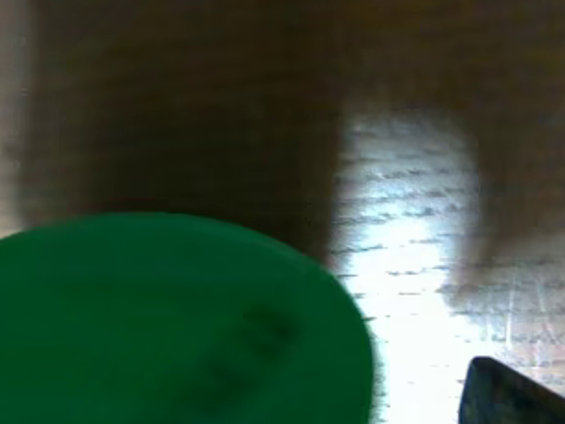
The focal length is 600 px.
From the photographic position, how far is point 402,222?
0.349ft

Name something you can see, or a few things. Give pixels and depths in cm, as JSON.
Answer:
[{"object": "green lid", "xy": [129, 362], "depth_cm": 7.3}]

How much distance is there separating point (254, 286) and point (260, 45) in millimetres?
38

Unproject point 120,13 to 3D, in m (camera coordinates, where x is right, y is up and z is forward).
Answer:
(-0.026, 0.032, 0.093)

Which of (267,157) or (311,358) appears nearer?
(311,358)

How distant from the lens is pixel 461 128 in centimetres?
9.8

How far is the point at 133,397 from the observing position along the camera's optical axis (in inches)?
2.72

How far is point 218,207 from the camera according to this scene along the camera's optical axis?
0.353 feet

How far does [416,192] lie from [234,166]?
0.03m

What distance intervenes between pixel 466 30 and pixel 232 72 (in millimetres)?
35

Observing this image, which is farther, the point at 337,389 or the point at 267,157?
the point at 267,157

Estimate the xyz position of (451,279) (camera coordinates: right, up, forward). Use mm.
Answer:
(29, -12, 111)

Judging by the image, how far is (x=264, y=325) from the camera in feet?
0.26

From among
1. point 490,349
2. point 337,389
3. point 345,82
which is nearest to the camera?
point 337,389

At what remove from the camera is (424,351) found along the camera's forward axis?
0.12 metres

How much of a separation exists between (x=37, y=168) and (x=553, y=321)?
0.316 feet

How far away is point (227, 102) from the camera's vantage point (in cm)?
9.9

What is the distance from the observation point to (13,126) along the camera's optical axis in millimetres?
103
